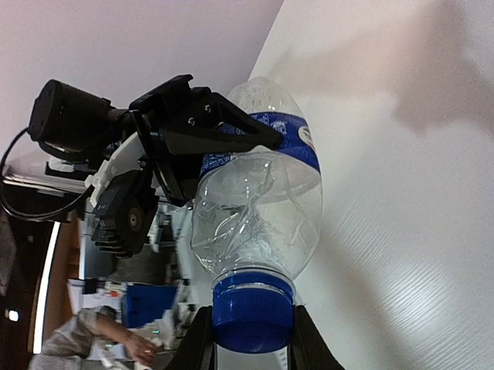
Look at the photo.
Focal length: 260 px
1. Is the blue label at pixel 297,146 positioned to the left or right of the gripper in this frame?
Right.
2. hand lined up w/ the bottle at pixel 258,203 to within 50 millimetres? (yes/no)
Yes.
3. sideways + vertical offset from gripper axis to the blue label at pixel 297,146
Right by 3.1 centimetres / up by 3.9 centimetres.
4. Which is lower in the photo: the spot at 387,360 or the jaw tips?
The spot at 387,360.
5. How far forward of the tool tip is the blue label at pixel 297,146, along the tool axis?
Approx. 10.0 centimetres.
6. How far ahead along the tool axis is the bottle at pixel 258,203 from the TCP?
Approx. 5.3 centimetres.
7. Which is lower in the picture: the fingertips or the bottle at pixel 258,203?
The fingertips.
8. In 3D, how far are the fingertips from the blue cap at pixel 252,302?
Approx. 1.7 centimetres.
